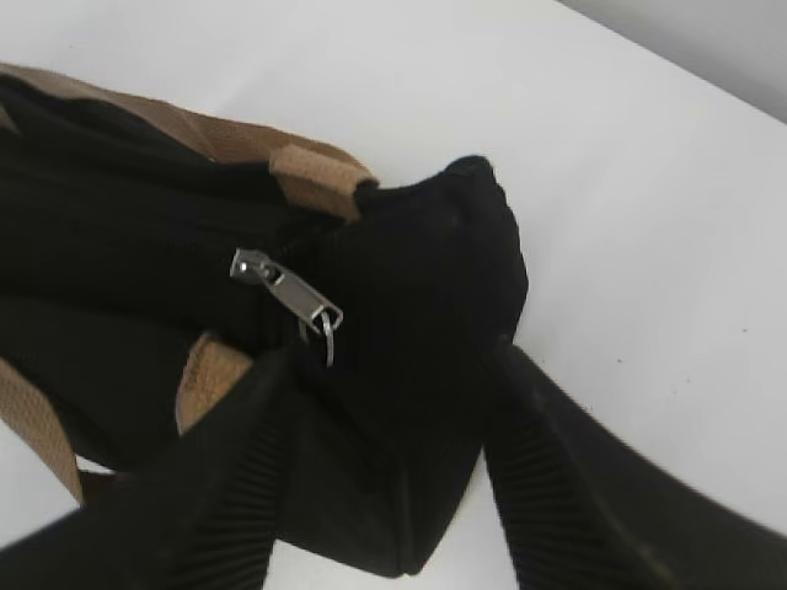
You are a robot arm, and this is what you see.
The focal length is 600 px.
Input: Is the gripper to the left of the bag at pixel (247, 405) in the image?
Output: No
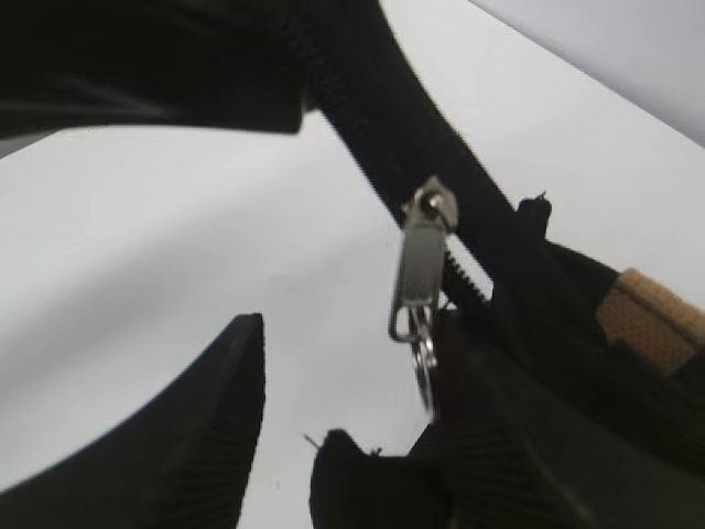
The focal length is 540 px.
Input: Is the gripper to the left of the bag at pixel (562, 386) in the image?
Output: Yes
